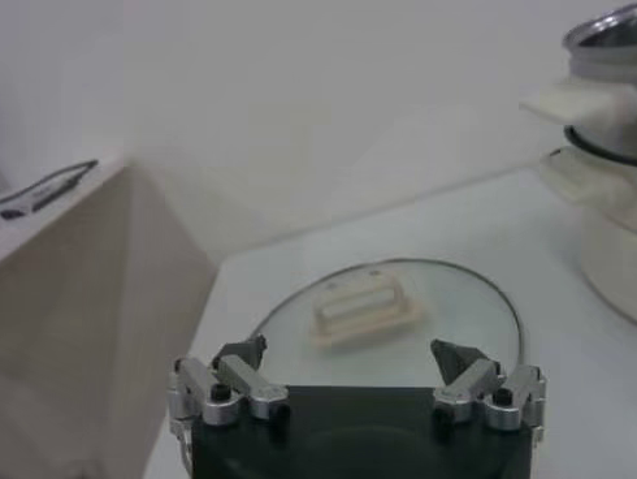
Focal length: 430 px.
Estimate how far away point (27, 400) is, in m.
0.83
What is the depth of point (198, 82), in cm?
58.0
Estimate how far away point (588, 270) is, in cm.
39.2
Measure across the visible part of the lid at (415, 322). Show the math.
Physical span ≈ 27.4 cm
Opposite edges: (263, 322), (519, 322)
Apparent span = 519 - 263 = 256 px
